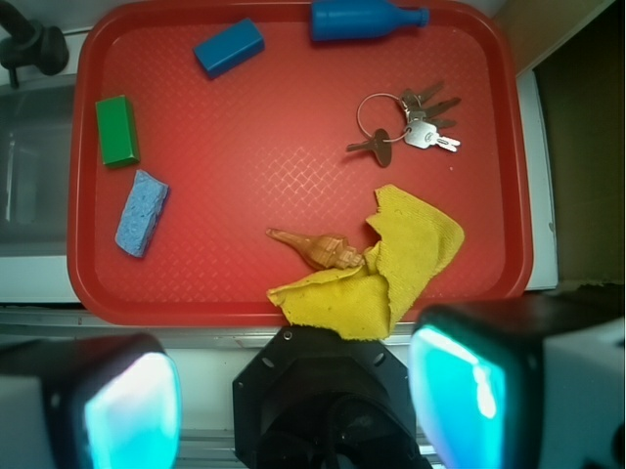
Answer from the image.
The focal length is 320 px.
Q1. Work out how far point [429, 33] is from the camera's viewpoint.
A1. 30.8 centimetres

Q2. Could you estimate how far the shell at [323, 250] is from the camera?
A2. 27.0 centimetres

Q3. How far does the yellow cloth at [392, 273] lie from the point of view of this shot?
A3. 26.0 centimetres

Q4. Say the depth of point [233, 329].
A4. 28.2 centimetres

Q5. Please give distance of point [233, 329] from point [614, 191].
A5. 34.9 centimetres

Q6. What distance is point [614, 191] from the camera at?
A6. 24.6 centimetres

